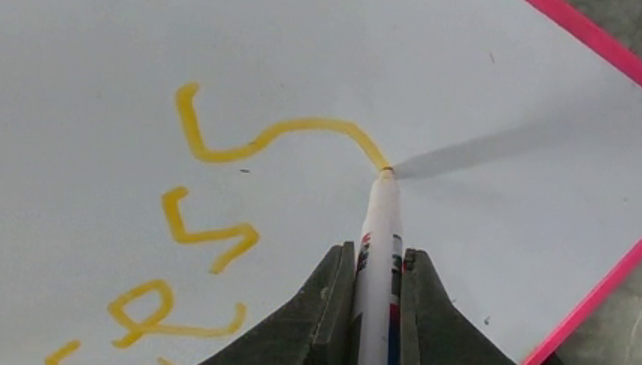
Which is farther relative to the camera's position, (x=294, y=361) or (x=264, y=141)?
(x=264, y=141)

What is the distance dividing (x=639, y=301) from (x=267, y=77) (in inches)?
6.39

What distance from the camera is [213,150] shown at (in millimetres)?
178

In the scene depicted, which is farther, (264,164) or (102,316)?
(102,316)

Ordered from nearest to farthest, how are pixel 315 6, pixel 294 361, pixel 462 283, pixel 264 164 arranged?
1. pixel 294 361
2. pixel 315 6
3. pixel 264 164
4. pixel 462 283

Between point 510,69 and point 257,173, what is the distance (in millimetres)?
74

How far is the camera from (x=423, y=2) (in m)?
0.155

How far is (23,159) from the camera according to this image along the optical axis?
0.587 feet

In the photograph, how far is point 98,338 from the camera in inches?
8.40

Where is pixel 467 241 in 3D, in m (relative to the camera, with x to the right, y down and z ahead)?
(0.045, 0.018, 0.194)

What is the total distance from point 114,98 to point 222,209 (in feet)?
0.136

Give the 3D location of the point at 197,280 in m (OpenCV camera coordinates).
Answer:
(-0.036, 0.029, 0.202)

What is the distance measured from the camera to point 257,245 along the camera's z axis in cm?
19.5

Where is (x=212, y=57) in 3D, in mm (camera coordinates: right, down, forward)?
(-26, -31, 164)

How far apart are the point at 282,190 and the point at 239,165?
0.014 metres

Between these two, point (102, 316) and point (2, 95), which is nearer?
point (2, 95)

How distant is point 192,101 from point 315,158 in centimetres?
3.5

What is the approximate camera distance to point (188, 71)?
16.6 centimetres

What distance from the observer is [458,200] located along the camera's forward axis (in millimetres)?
186

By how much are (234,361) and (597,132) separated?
0.131 metres

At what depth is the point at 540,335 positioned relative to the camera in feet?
0.712

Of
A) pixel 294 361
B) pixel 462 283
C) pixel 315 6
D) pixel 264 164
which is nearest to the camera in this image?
pixel 294 361

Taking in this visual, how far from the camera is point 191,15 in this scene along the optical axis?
0.158 metres
